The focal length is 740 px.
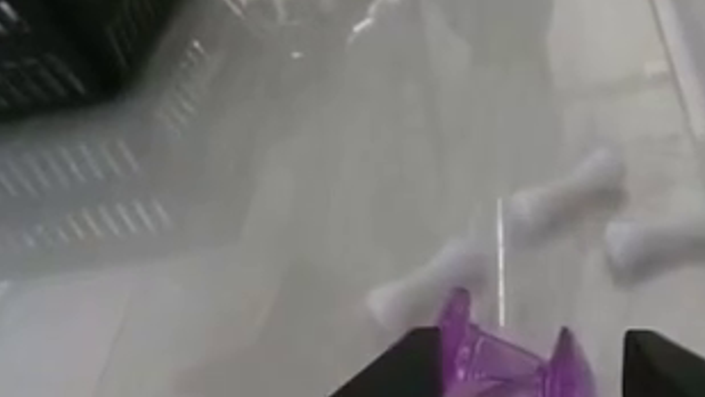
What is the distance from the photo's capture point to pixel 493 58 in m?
0.20

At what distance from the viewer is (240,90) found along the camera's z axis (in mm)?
227

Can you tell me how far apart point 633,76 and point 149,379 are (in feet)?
0.43

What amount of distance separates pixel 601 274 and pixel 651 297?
0.01 metres

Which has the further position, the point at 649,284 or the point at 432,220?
the point at 432,220

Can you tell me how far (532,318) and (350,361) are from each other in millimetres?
36

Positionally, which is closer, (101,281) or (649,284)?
(649,284)

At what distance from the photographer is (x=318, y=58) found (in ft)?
0.74

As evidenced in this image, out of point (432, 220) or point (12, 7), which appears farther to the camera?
point (12, 7)

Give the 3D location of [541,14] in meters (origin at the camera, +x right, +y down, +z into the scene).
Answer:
(0.054, -0.052, 0.205)

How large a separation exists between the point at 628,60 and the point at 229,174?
0.11 m

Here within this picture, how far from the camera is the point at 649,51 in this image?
0.18 meters

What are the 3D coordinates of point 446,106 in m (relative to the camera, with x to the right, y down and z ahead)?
(0.024, -0.024, 0.190)

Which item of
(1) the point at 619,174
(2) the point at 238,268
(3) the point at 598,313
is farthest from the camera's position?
(2) the point at 238,268

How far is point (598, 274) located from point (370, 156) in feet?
0.23

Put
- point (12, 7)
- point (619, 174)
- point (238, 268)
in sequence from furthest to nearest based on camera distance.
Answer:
point (12, 7), point (238, 268), point (619, 174)

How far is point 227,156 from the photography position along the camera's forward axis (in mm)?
206

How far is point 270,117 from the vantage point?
21.3 cm

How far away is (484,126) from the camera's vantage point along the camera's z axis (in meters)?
0.18

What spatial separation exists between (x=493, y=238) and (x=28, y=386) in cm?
10.6

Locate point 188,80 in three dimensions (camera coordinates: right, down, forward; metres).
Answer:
(-0.050, -0.036, 0.241)

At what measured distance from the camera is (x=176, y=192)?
7.97 inches

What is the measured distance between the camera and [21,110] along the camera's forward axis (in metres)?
0.25
